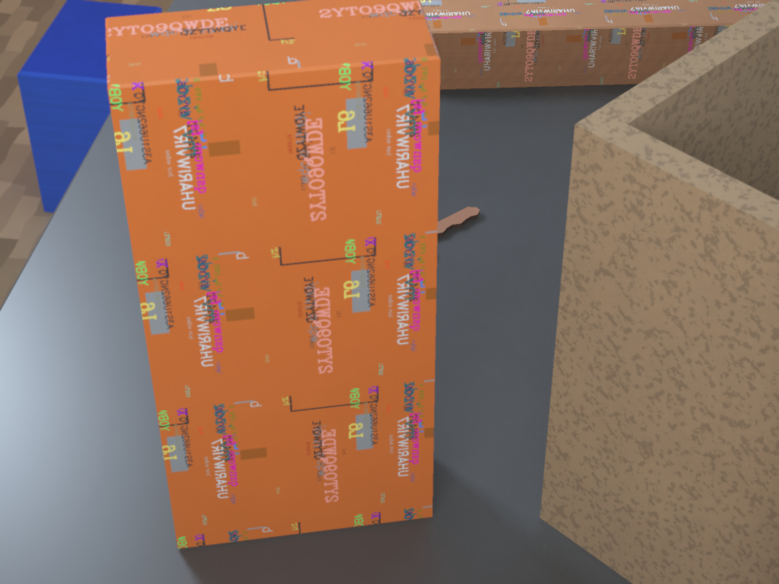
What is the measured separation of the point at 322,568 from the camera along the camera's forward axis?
0.524m

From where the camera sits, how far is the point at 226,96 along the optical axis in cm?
41.3

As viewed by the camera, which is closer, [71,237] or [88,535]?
[88,535]

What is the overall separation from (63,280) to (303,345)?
0.658 ft

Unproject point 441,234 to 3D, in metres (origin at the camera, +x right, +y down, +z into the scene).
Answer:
(0.023, -0.025, 0.661)

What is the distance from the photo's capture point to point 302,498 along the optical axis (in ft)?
1.717

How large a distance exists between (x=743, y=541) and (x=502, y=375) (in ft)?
0.503

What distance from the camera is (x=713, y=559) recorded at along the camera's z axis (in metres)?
0.479

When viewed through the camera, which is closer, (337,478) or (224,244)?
(224,244)

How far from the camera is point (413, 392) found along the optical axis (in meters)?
0.498

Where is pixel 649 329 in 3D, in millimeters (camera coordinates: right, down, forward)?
(77, 11, 449)

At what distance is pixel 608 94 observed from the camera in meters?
0.747

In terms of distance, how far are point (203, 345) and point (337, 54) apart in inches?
4.22

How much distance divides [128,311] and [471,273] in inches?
5.71

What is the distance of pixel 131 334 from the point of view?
2.021ft

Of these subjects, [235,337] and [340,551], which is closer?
[235,337]

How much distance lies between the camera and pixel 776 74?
0.485 m
